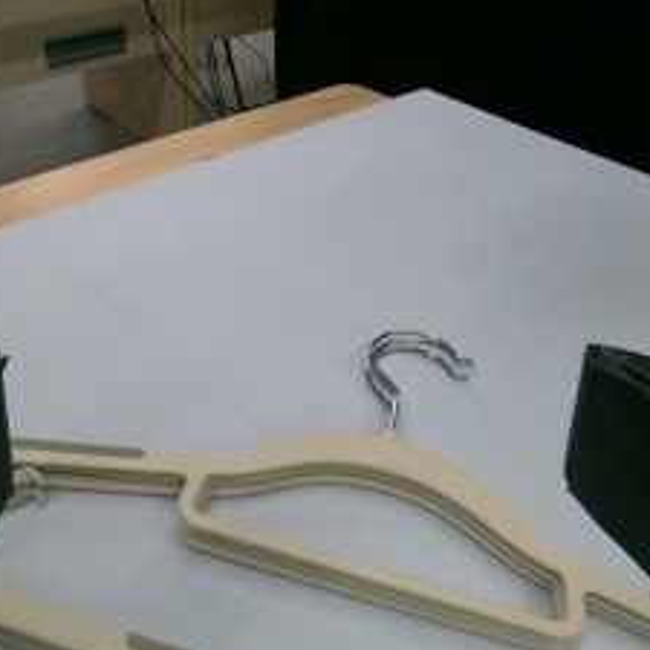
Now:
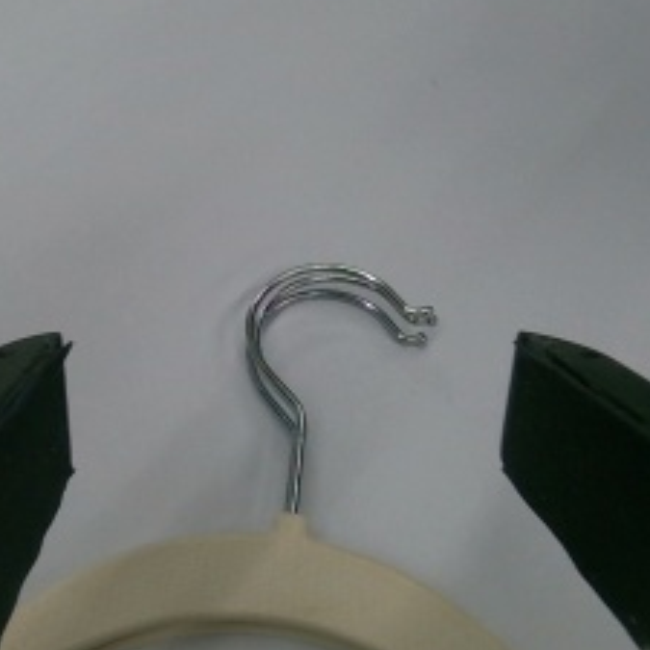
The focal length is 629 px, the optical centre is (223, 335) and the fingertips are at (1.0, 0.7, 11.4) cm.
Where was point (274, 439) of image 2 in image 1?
[379, 410]
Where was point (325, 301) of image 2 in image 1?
[406, 353]
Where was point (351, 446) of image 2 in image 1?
[423, 417]
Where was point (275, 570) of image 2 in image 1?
[381, 449]
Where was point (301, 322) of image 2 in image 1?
[394, 362]
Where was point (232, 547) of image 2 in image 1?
[357, 437]
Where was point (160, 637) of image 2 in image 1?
[315, 481]
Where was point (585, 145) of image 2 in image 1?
[579, 290]
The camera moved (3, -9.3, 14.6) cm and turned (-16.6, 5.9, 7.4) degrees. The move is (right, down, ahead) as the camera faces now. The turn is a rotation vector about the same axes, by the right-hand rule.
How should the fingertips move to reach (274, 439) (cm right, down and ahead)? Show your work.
In image 1: (379, 410)
Lens distortion: small
With the camera's turn undone = (379, 410) rotated by (16.6, -5.9, -7.4) degrees = (309, 210)
Parallax in y = 210 - 439 = -229 px
Pixels from centre = 210 - 335 = -125 px
Depth = (focal length * move down - pixels from centre * move ahead) / parallax = (629 * (-9.3) - (-125) * 14.6) / (-229) = (-5849.7 - (-1825)) / (-229) = -4024.7 / (-229) = 17.6 cm
Right of the camera = (x - centre x) * depth / focal length = (274 - 223) * 17.6 / 629 = 1.4 cm
Down from the camera = (y - centre y) * depth / focal length = (439 - 335) * 17.6 / 629 = 2.9 cm
Offset = (right, down, depth) - fingertips = (1.4, 2.9, 17.6) - (1.0, 0.7, 11.4) = (0.4, 2.2, 6.2) cm
Between the fingers? no
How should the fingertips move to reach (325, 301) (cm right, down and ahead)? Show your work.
In image 1: (406, 353)
Lens distortion: small
With the camera's turn undone = (406, 353) rotated by (16.6, -5.9, -7.4) degrees = (332, 149)
Parallax in y = 149 - 301 = -152 px
Pixels from centre = 149 - 335 = -186 px
Depth = (focal length * move down - pixels from centre * move ahead) / parallax = (629 * (-9.3) - (-186) * 14.6) / (-152) = (-5849.7 - (-2715.6)) / (-152) = -3134.1 / (-152) = 20.6 cm
Right of the camera = (x - centre x) * depth / focal length = (325 - 223) * 20.6 / 629 = 3.3 cm
Down from the camera = (y - centre y) * depth / focal length = (301 - 335) * 20.6 / 629 = -1.1 cm
Offset = (right, down, depth) - fingertips = (3.3, -1.1, 20.6) - (1.0, 0.7, 11.4) = (2.3, -1.8, 9.2) cm
Between the fingers? no
